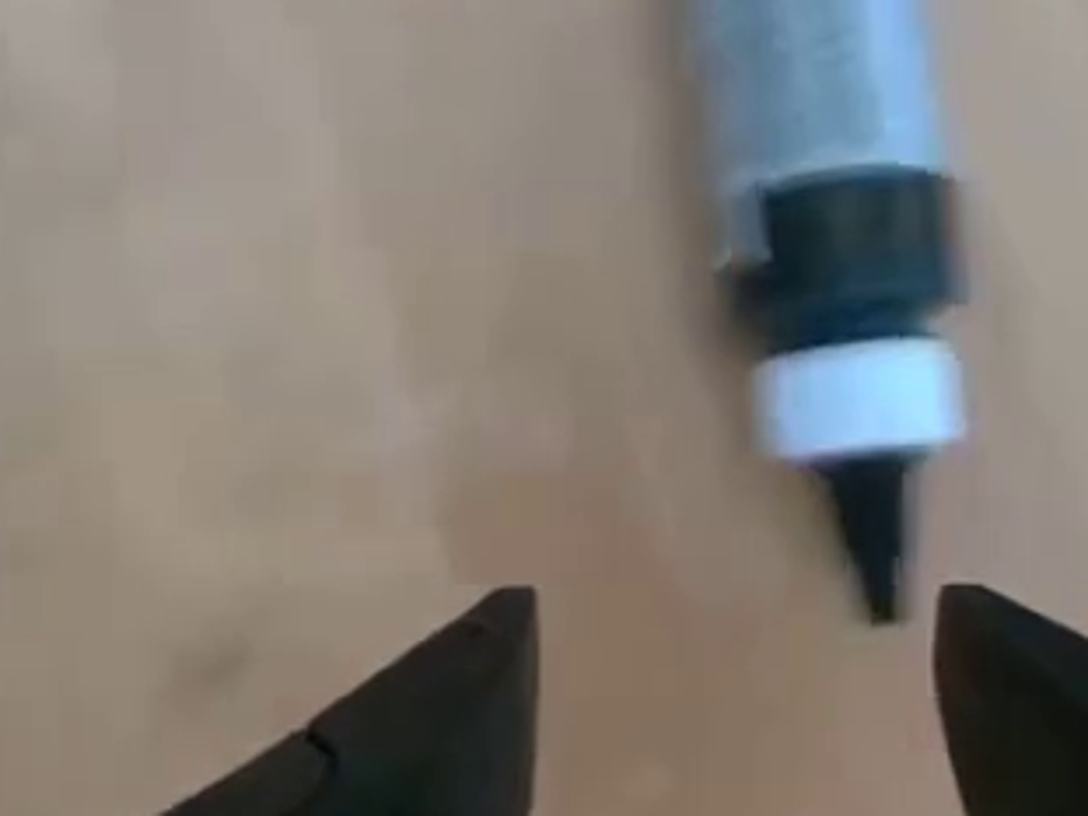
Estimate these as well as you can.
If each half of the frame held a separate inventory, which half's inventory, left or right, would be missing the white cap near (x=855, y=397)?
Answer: Left.
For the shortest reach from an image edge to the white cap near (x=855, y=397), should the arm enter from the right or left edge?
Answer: Right.
